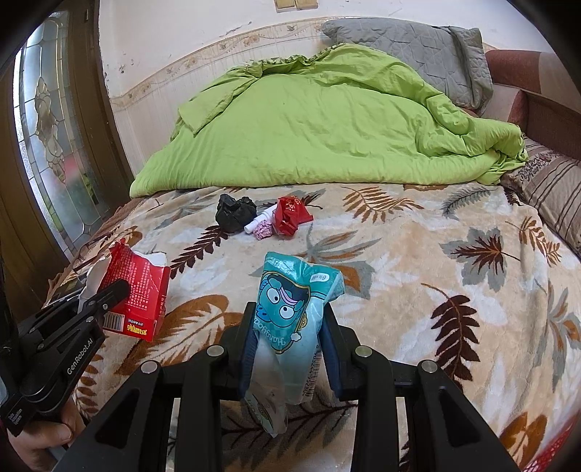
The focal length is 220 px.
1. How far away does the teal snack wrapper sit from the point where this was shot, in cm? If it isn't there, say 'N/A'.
10.4 centimeters
